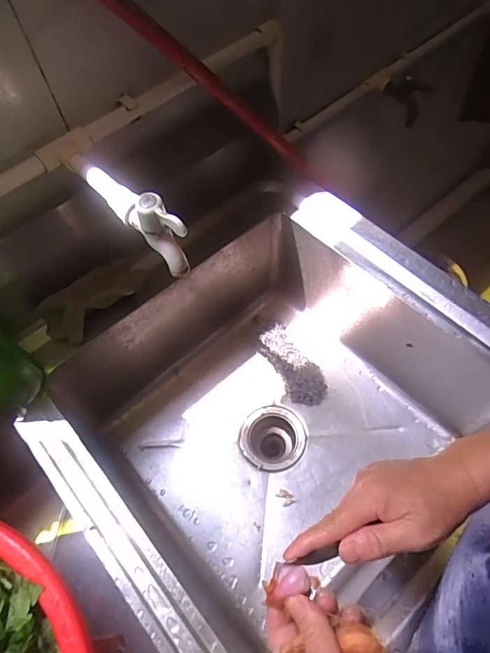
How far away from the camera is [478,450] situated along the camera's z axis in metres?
0.356

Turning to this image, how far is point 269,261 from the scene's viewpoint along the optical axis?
0.857 m

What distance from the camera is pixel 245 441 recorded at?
2.601ft

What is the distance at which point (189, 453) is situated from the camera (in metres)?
0.797

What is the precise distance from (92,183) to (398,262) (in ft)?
1.468

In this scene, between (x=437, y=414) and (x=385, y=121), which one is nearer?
(x=437, y=414)

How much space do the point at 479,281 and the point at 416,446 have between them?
1480mm

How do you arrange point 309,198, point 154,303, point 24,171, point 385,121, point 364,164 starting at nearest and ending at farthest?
point 24,171 → point 154,303 → point 309,198 → point 385,121 → point 364,164

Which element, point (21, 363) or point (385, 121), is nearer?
point (21, 363)

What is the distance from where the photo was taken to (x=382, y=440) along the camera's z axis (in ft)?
2.560

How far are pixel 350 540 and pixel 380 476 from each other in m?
0.054

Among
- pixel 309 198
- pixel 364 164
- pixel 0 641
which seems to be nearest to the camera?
pixel 0 641

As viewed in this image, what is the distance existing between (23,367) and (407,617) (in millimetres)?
512

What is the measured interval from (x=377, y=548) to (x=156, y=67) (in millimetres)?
635

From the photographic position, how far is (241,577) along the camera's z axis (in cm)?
67.5

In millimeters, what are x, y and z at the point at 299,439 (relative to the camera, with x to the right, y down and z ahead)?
(97, 202, 786)

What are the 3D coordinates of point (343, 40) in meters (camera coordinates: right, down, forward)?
(0.226, -0.660, 1.011)

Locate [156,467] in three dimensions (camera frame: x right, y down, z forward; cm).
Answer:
(-15.6, 25.0, 77.6)

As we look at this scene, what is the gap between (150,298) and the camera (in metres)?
0.675

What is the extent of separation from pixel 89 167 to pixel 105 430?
1.562 feet

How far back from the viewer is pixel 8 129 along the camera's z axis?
19.57 inches

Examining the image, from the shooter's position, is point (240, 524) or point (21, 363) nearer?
point (21, 363)

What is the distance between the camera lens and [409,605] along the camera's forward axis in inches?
17.67
